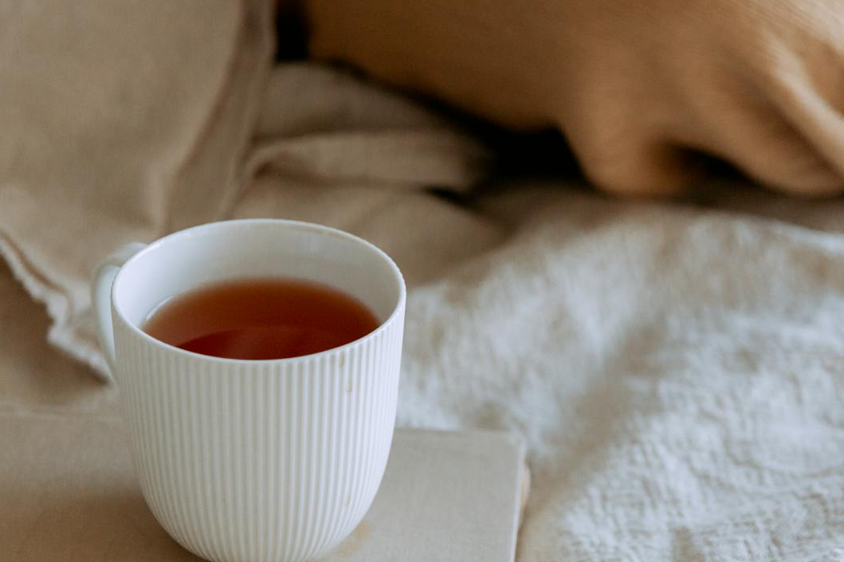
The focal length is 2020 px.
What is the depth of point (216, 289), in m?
0.63
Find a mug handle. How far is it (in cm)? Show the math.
Location: (103, 296)
Endpoints: (110, 368), (117, 249)
Span in pixels = √((117 − 110)² + (368 − 249)²) = 119 px
Physical span ≈ 3.7 cm
Depth = focal length × physical span / span in pixels = 2020 × 3.7 / 119 = 62.8 cm
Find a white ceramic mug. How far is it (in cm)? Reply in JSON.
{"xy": [254, 412], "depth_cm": 58.5}
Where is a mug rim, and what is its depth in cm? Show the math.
Location: (258, 224)
Endpoints: (110, 288), (405, 288)
Span in pixels = 405 − 110 = 295 px
Physical span ≈ 9.2 cm
Depth = focal length × physical span / span in pixels = 2020 × 9.2 / 295 = 63.0 cm
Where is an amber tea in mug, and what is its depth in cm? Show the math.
Location: (259, 318)
Endpoints: (142, 327), (377, 318)
Span in pixels = √((377 − 142)² + (327 − 318)²) = 235 px
Physical span ≈ 7.3 cm
Depth = focal length × physical span / span in pixels = 2020 × 7.3 / 235 = 62.7 cm
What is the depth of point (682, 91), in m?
0.82
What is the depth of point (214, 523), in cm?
60.7
